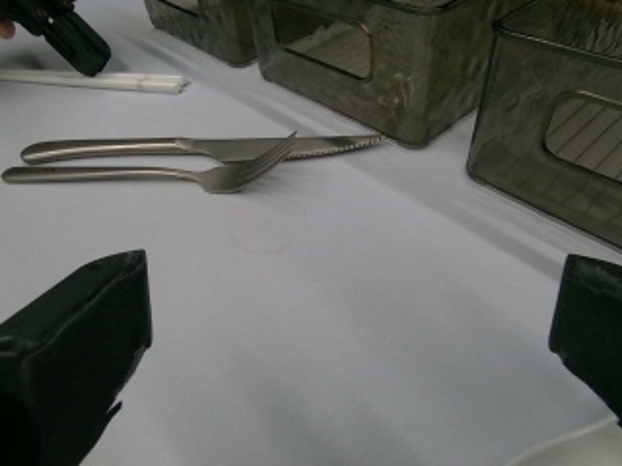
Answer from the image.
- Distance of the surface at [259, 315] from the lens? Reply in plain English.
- 178 millimetres, roughly.
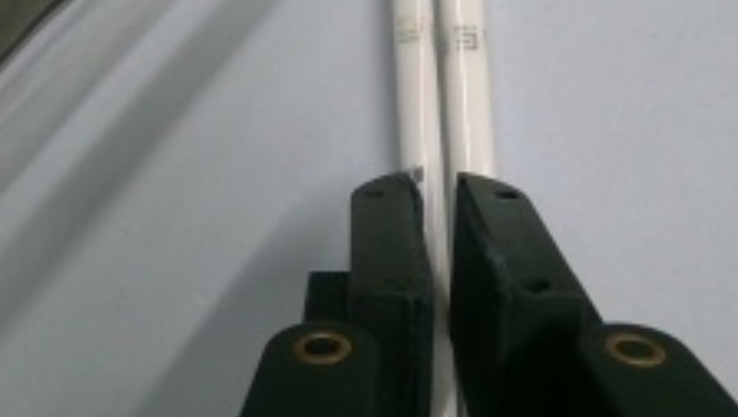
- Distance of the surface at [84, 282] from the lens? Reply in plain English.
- 118 millimetres, roughly.
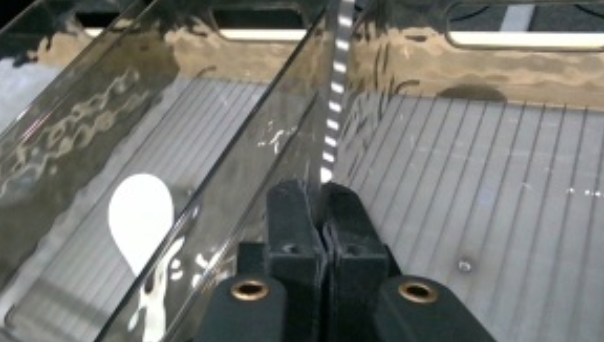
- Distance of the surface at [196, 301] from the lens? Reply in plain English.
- 168 millimetres, roughly.
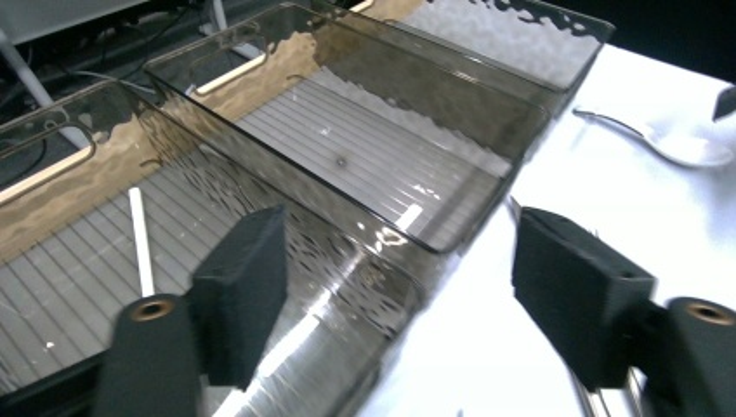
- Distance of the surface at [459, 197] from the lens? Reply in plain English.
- 309 millimetres, roughly.
